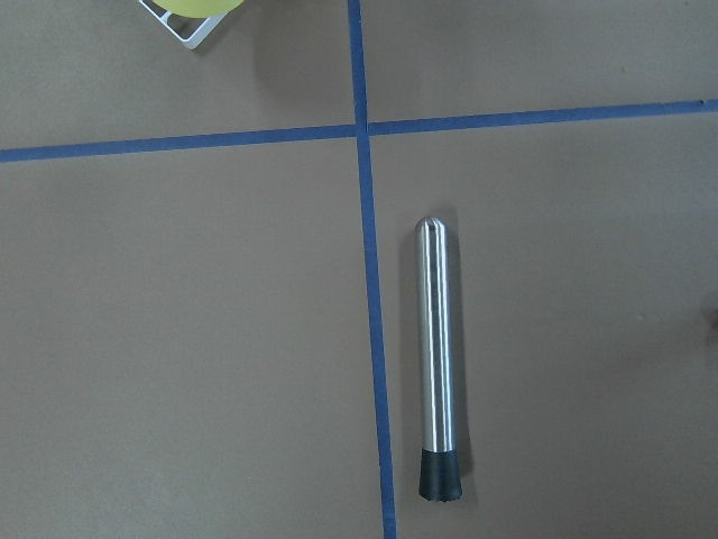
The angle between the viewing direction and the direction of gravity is 1°.
